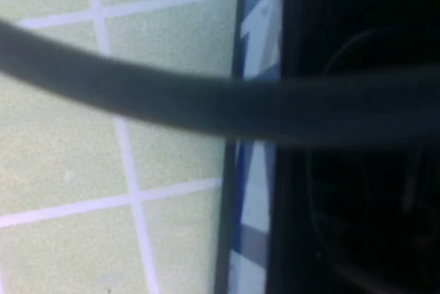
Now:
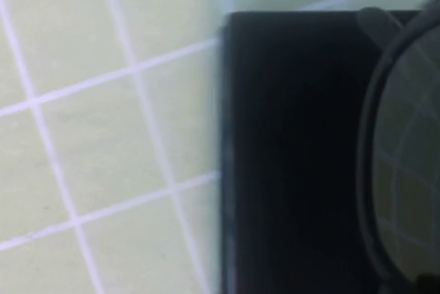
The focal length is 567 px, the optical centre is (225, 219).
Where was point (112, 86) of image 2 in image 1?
[67, 33]
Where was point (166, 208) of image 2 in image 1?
[123, 224]
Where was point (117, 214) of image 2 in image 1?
[49, 222]
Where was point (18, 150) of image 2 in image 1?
out of view
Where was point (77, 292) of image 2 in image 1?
out of view
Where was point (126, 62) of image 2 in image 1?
[93, 0]
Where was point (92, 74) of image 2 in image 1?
[40, 10]
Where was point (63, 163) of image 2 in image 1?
out of view
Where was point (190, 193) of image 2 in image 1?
[162, 208]
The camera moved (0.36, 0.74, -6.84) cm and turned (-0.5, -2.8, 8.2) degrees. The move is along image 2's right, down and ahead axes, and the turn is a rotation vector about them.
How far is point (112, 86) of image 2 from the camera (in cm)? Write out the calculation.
In image 1: (67, 33)
Lens distortion: small
Corrected for the turn = (67, 33) rotated by (0.5, 2.8, -8.2) degrees = (71, 52)
Shift in x = 71 − 112 = -41 px
Pixels from centre = 71 − 225 = -154 px
Depth = (focal length × move right − pixels from centre × move ahead) ÷ shift = (567 × 0.36 − (-154) × (-6.84)) ÷ (-41) = (204.12 − 1053.36) ÷ (-41) = -849.24 ÷ (-41) = 20.7 cm
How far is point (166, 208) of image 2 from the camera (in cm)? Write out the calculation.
In image 1: (123, 224)
Lens distortion: small
Corrected for the turn = (123, 224) rotated by (0.5, 2.8, -8.2) degrees = (153, 231)
Shift in y = 231 − 208 = 23 px
Pixels from centre = 231 − 219 = 12 px
Depth = (focal length × move down − pixels from centre × move ahead) ÷ shift = (567 × 0.74 − 12 × (-6.84)) ÷ 23 = (419.58 − (-82.08)) ÷ 23 = 501.66 ÷ 23 = 21.8 cm
